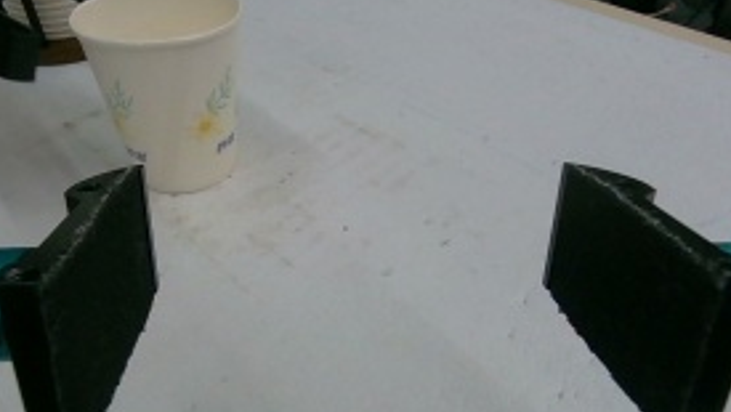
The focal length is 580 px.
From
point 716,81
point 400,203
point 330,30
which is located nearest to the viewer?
point 400,203

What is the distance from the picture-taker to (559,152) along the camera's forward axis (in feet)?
1.036

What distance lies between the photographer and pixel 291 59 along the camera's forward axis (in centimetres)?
38.8

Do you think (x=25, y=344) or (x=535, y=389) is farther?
(x=535, y=389)

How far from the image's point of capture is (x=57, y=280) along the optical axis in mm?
72

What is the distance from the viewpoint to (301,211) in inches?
10.66

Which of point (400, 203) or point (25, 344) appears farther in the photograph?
point (400, 203)

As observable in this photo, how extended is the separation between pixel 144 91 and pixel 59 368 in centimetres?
18.8

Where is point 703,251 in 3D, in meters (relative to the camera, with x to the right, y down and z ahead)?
(0.045, 0.006, 0.082)

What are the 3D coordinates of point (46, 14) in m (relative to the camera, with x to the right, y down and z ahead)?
(-0.211, -0.127, 0.366)

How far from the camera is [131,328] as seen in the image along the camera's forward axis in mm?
95

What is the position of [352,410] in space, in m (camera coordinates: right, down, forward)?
(-0.005, 0.070, 0.194)

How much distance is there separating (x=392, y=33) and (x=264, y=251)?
9.16 inches

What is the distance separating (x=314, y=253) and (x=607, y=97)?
0.217 m

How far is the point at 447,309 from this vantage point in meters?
0.231

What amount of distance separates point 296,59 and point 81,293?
329 mm

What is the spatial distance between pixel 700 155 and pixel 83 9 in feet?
1.021

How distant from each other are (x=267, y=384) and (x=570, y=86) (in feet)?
0.885

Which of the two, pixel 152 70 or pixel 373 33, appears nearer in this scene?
pixel 152 70

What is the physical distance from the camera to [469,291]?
0.783 ft

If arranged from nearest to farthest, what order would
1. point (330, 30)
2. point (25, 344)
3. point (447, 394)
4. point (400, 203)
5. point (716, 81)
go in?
point (25, 344), point (447, 394), point (400, 203), point (716, 81), point (330, 30)

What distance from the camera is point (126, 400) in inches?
7.52

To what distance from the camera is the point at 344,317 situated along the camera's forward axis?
22.5 centimetres
